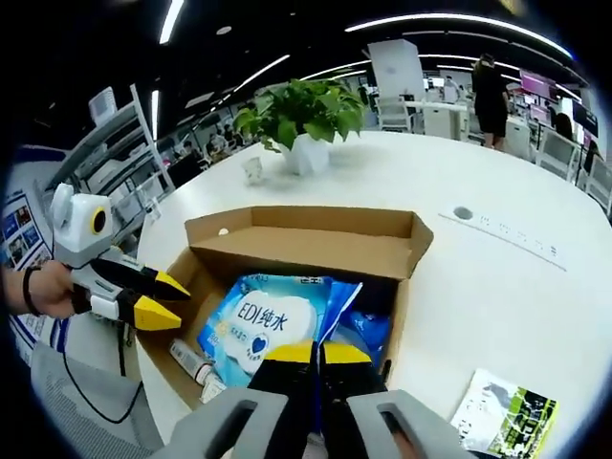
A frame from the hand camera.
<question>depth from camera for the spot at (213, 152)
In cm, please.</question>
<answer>463 centimeters.</answer>
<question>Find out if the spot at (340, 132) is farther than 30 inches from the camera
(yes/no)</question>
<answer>No.</answer>
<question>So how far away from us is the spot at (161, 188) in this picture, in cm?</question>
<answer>157 centimeters.</answer>
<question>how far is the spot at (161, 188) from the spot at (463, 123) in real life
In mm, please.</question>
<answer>3906 millimeters.</answer>
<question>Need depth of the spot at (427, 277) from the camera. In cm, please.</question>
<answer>23 centimeters.</answer>
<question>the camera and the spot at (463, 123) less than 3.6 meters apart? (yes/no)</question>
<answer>Yes.</answer>
